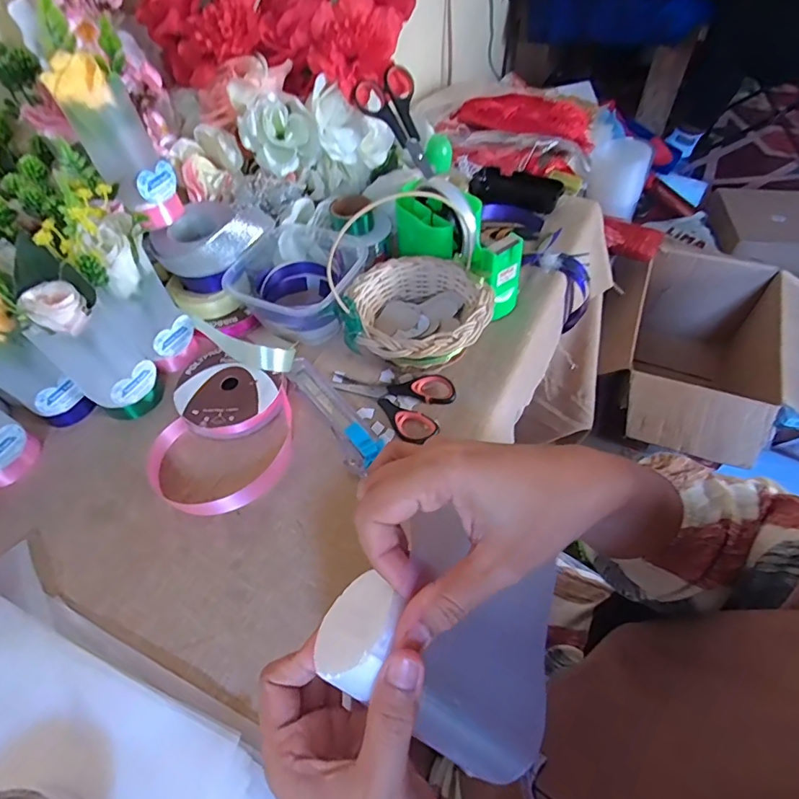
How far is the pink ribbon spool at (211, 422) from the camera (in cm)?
41.5
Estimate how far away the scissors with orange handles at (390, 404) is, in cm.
43.3
